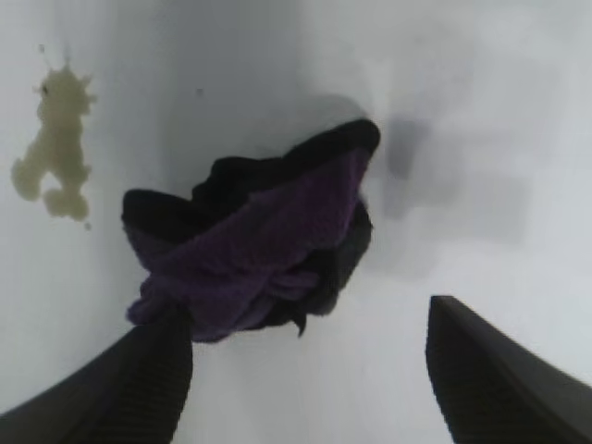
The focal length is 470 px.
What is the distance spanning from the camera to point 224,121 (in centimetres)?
18.9

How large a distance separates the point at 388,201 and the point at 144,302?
0.093 meters

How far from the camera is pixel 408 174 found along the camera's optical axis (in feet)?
0.564

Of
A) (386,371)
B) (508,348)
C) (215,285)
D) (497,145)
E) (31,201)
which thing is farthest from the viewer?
(31,201)

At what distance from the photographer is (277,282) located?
0.155m

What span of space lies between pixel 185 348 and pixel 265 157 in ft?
0.299

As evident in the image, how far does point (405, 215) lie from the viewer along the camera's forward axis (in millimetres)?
176

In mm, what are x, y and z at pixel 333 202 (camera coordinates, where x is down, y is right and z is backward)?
(-3, 11, -145)

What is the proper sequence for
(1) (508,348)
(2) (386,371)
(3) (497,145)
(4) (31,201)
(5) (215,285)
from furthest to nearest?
(4) (31,201)
(2) (386,371)
(3) (497,145)
(5) (215,285)
(1) (508,348)

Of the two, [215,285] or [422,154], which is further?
[422,154]

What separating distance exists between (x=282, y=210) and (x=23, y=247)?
16.9cm

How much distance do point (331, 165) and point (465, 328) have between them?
0.213 feet

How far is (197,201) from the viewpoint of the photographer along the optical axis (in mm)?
166

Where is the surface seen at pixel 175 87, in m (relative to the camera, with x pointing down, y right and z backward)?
(-0.050, -0.050, -0.191)

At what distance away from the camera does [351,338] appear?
0.645 feet

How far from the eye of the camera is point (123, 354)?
90mm

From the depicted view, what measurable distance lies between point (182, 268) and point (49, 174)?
0.125 metres

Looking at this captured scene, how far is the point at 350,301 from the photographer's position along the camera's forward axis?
0.192 meters

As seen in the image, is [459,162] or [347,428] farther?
[347,428]

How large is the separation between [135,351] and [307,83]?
116 millimetres

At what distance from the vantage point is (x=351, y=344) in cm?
19.7

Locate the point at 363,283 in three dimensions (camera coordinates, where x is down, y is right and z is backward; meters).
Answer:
(0.029, 0.026, -0.188)
